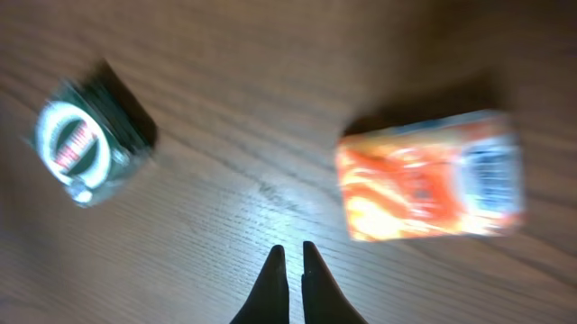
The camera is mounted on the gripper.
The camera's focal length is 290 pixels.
Measured from the camera, pixel (61, 65) is 20.6 centimeters away.
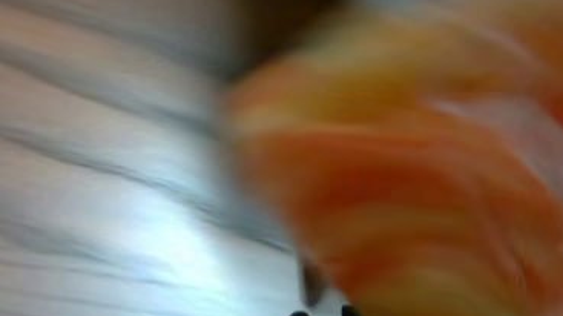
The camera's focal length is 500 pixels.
Measured from the camera, pixel (45, 267) is 10.7 centimeters away.
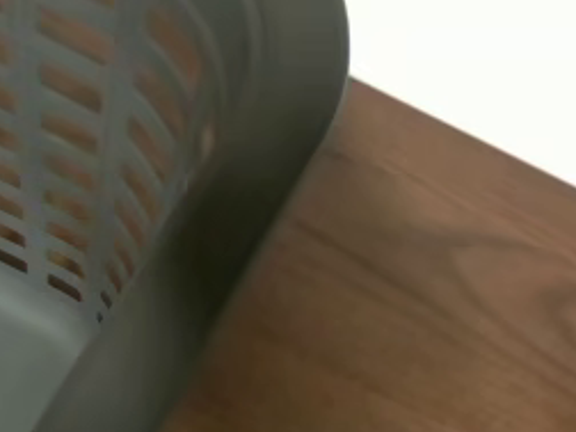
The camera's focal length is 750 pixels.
Measured from the camera, pixel (483, 37) is 47.0 centimeters away.
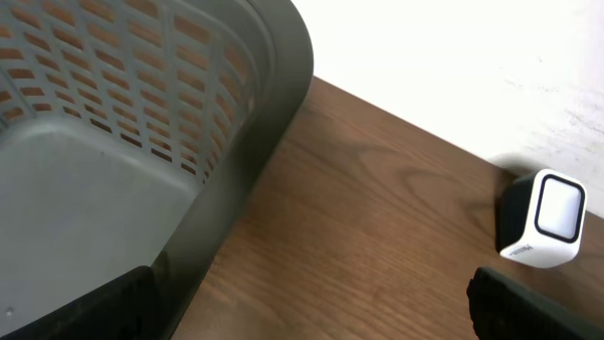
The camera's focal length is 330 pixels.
Measured from the camera, pixel (188, 47) is 20.8 centimeters away.
